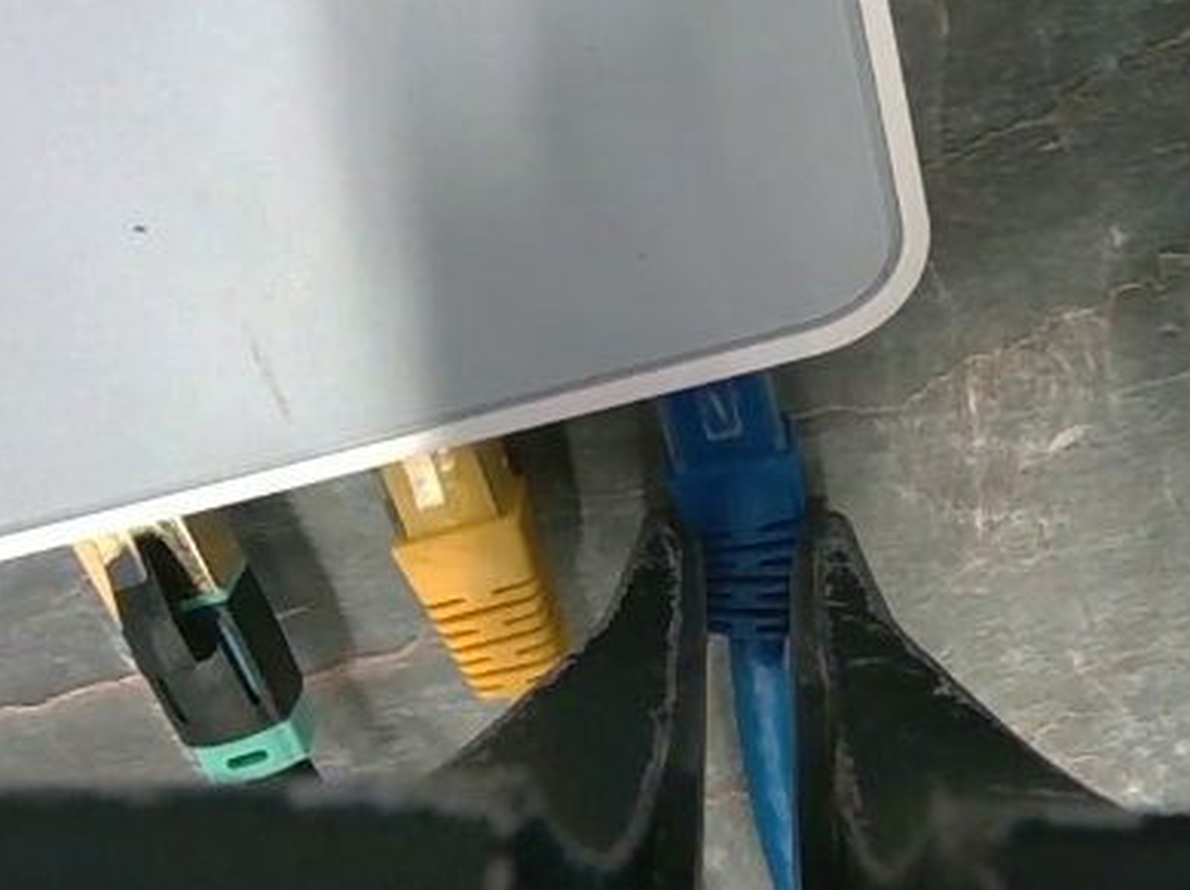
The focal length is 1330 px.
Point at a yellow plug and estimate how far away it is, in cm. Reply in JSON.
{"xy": [472, 567], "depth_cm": 13.3}
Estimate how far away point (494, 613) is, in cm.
13.6
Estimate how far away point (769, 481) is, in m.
0.135
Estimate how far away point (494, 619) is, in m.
0.136
